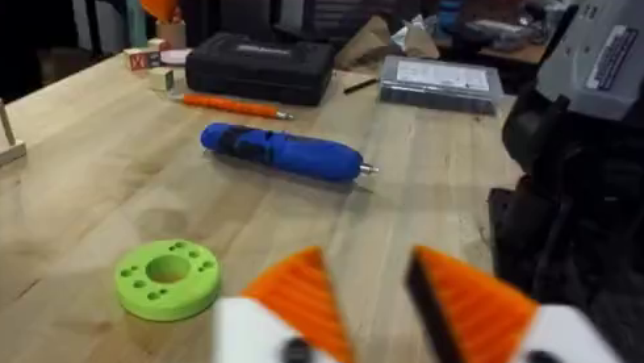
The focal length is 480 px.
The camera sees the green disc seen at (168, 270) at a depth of 42.0 cm.
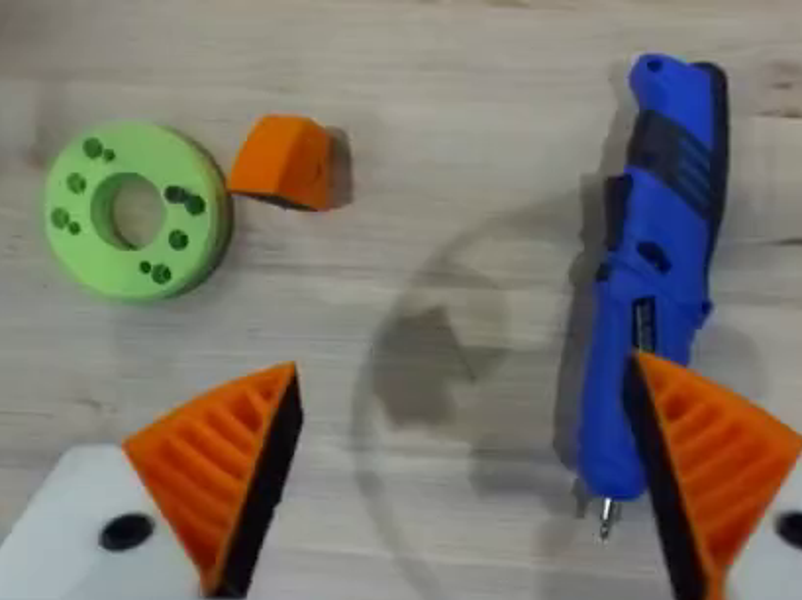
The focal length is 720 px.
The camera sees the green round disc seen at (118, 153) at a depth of 34.7 cm.
